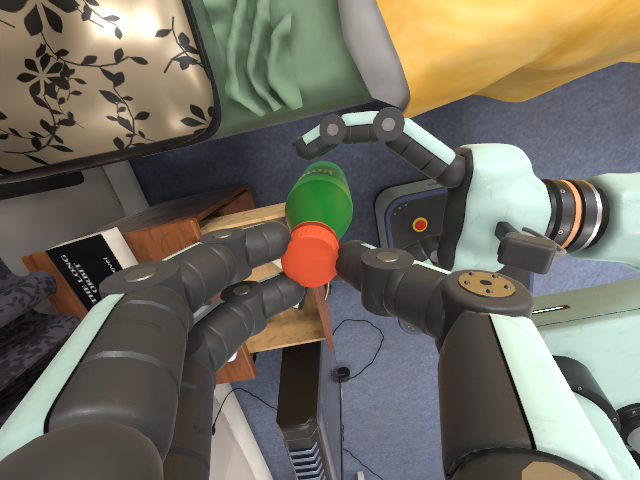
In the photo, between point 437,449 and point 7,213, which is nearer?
point 7,213

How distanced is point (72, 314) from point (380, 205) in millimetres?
896

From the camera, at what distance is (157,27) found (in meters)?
0.396

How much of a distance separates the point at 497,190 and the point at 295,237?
6.09 inches

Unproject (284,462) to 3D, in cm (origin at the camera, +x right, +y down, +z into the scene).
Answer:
(-22.3, 139.8, 168.3)

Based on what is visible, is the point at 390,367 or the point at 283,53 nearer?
the point at 283,53

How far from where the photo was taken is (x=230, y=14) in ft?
1.532

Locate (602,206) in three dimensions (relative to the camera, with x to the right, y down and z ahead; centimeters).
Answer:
(20.2, -2.4, 19.1)

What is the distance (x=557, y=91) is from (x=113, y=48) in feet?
4.294

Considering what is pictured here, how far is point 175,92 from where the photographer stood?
427mm

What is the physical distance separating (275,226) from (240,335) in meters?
0.054

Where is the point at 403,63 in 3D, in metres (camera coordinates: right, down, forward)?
(0.132, -0.279, 0.423)

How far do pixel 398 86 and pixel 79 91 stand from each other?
0.486 metres

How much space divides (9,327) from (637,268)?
3.173 feet

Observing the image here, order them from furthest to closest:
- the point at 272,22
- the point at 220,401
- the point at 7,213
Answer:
the point at 220,401 → the point at 7,213 → the point at 272,22

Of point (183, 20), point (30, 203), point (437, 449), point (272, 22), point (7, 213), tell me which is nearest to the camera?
point (183, 20)

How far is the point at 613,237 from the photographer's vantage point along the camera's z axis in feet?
0.617

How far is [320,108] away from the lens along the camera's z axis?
2.029ft

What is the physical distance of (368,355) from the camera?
1.383 meters

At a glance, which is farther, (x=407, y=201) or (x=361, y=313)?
(x=361, y=313)

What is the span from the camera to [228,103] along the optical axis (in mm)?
521

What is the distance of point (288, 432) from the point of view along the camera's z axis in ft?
2.047

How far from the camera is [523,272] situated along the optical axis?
0.925 metres
